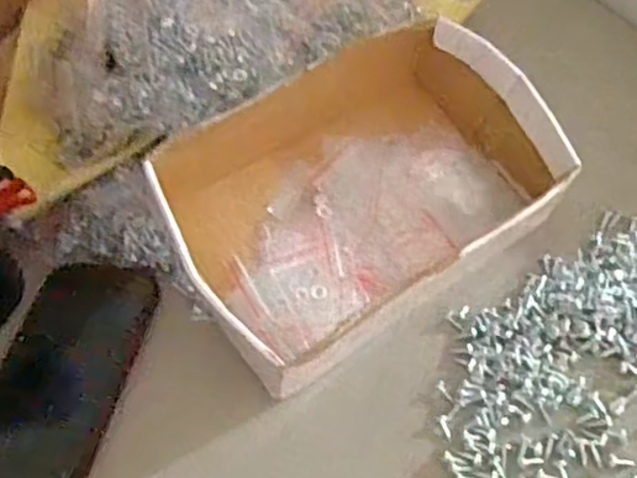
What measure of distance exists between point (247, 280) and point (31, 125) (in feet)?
0.787

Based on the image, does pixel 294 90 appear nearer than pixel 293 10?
Yes

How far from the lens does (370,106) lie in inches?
21.53

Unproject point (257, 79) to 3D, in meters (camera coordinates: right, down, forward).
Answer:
(-0.045, -0.116, 0.536)

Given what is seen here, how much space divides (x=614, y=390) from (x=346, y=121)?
260 millimetres

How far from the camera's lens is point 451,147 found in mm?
540

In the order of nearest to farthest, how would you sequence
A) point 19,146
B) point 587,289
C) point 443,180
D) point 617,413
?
point 617,413, point 587,289, point 443,180, point 19,146

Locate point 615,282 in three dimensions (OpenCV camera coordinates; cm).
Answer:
(18.8, 2.7, 46.6)

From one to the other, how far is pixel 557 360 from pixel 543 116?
0.159 meters

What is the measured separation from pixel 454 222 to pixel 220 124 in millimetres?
170

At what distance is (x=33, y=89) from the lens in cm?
57.1

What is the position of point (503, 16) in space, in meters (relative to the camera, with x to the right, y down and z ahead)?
(0.229, -0.276, 0.909)

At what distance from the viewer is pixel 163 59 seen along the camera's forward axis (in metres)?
0.546

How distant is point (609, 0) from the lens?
0.673 m

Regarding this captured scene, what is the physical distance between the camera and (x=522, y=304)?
0.471 m

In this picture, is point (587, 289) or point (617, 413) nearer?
point (617, 413)

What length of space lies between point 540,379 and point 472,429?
0.174 feet

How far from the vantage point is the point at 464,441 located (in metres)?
0.417

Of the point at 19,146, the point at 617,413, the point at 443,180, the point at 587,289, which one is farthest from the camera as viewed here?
the point at 19,146

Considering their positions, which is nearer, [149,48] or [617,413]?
[617,413]

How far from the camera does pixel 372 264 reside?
1.599 ft

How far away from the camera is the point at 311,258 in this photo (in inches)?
19.40
